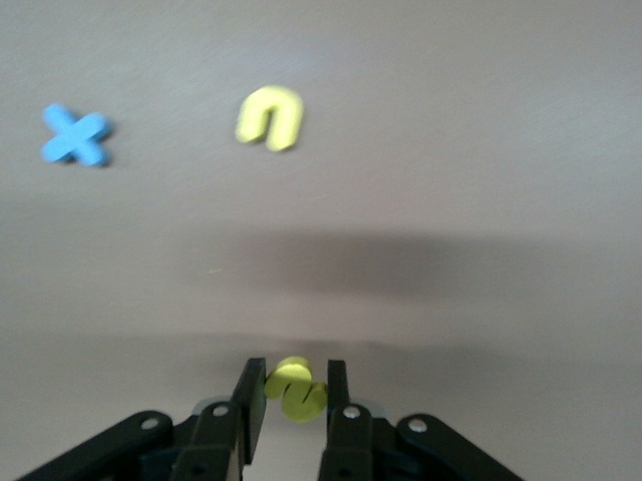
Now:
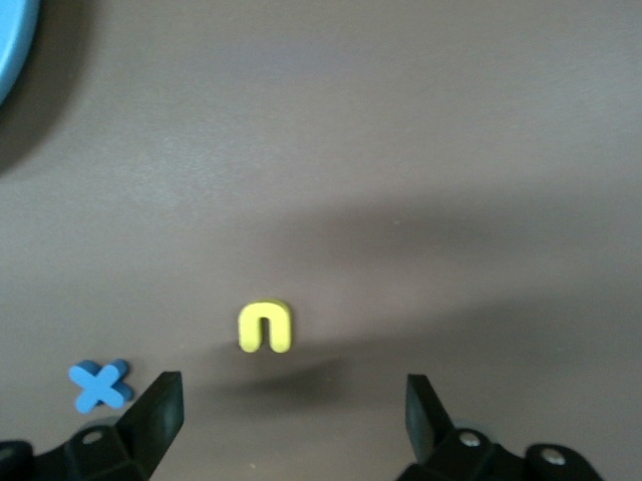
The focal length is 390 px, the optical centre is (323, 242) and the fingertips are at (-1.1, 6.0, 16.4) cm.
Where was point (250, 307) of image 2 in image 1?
[261, 90]
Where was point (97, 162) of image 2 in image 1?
out of view
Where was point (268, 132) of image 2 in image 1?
out of view
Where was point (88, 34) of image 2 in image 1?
out of view
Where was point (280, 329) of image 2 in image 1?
[285, 123]
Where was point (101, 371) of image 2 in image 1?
[80, 121]
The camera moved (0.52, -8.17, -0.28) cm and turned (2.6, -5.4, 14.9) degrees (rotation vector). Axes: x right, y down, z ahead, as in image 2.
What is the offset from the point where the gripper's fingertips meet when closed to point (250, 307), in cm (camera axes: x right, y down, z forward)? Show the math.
In image 1: (261, 90)
Lens distortion: small
With the camera's turn undone = (261, 90) rotated by (-2.6, 5.4, -14.9) degrees = (265, 128)
Shift in y = 128 − 307 = -179 px
Pixels from centre = 128 − 242 = -114 px
Depth = (focal length × move down − pixels from centre × move ahead) / shift = (390 × (-8.17) − (-114) × (-0.28)) / (-179) = (-3186.3 − 31.92) / (-179) = -3218.22 / (-179) = 18.0 cm
Right of the camera = (x − centre x) × depth / focal length = (250 − 323) × 18.0 / 390 = -3.4 cm
Down from the camera = (y − centre y) × depth / focal length = (307 − 242) × 18.0 / 390 = 3.0 cm
From the fingertips = (right, down, depth) − fingertips = (-3.4, 3.0, 18.0) − (-1.1, 6.0, 16.4) = (-2.3, -3.0, 1.6) cm
If I closed now, would that point be between the fingertips? no
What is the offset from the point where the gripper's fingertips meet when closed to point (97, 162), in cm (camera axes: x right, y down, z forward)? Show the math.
In image 1: out of view, so can't triangulate
Estimated depth ≈ 18.0 cm
Right of the camera ≈ -10.6 cm
Down from the camera ≈ -3.7 cm
From the fingertips = (right, down, depth) − fingertips = (-10.6, -3.7, 18.0) − (-1.1, 6.0, 16.4) = (-9.5, -9.7, 1.6) cm
If I closed now, would that point be between the fingertips? no
